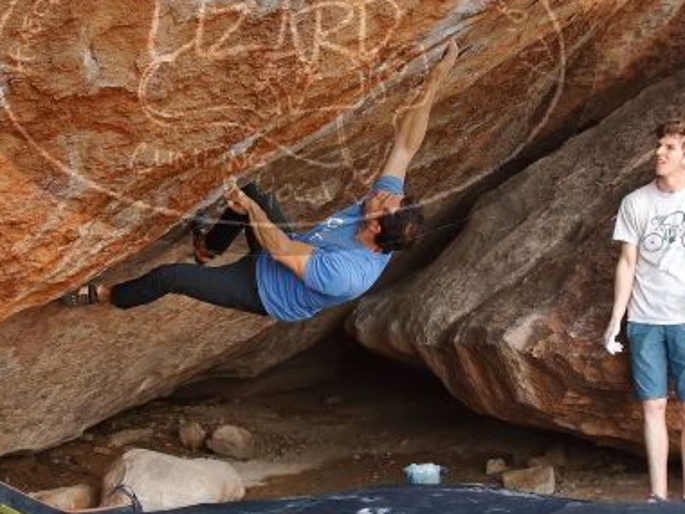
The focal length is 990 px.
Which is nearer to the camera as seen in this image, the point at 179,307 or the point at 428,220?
the point at 179,307

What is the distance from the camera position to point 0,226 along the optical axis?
280 cm

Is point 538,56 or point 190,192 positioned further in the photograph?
point 538,56

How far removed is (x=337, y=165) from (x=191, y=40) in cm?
145

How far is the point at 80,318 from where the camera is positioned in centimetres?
391

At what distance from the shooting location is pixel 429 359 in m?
4.61

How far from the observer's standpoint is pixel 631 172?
168 inches

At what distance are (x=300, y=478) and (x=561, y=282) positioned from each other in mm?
1604

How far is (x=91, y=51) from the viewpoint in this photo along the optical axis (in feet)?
8.31

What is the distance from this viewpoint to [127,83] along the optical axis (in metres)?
2.63

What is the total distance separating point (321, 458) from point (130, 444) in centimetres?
102

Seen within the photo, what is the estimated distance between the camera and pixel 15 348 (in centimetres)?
376

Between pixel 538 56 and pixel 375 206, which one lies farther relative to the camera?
pixel 538 56

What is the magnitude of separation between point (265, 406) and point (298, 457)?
92 centimetres

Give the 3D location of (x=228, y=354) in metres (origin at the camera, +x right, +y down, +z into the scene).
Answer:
(-0.60, 0.51, 5.16)

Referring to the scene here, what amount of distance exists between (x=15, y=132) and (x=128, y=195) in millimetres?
502

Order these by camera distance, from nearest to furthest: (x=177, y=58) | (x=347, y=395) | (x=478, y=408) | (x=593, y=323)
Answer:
(x=177, y=58), (x=593, y=323), (x=478, y=408), (x=347, y=395)

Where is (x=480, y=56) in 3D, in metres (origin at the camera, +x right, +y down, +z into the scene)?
(0.51, -0.74, 3.71)

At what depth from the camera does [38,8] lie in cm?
235

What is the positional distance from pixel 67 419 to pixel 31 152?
81.3 inches

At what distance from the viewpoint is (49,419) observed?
4.30m

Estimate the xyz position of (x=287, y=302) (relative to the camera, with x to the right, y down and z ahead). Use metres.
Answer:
(-0.19, 0.16, 3.44)

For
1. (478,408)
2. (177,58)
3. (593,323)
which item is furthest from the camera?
(478,408)
